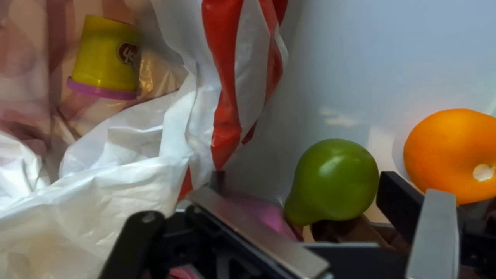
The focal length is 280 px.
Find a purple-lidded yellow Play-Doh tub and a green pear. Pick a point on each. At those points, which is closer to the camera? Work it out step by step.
Purple-lidded yellow Play-Doh tub: pixel (106, 57), depth ≈ 20.7 cm
Green pear: pixel (333, 178), depth ≈ 16.7 cm
Depths: 16.7 < 20.7
Closer to the camera: green pear
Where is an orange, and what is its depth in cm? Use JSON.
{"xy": [450, 151], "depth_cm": 21.1}
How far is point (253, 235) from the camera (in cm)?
8.9
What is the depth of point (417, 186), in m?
0.238
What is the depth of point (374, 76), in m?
0.241
